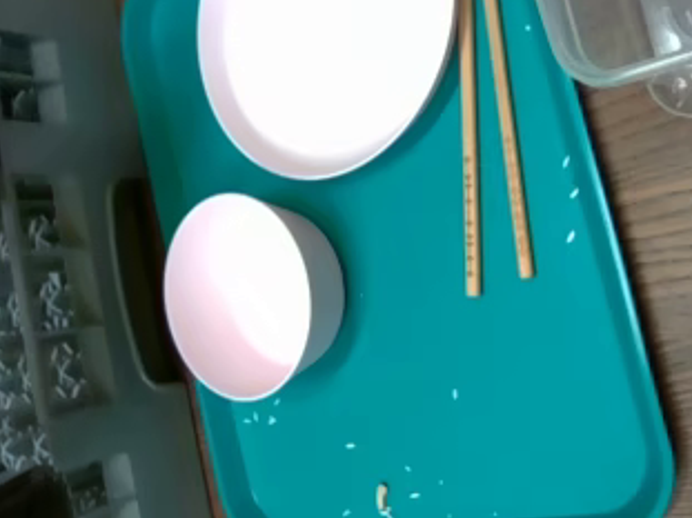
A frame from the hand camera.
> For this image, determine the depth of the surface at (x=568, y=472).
35.7 centimetres
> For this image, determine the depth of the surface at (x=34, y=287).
46.9 centimetres
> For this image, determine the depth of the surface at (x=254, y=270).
47.1 centimetres
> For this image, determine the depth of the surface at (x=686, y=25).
30.3 centimetres
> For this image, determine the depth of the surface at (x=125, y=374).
50.4 centimetres
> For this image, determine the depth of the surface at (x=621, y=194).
33.2 centimetres
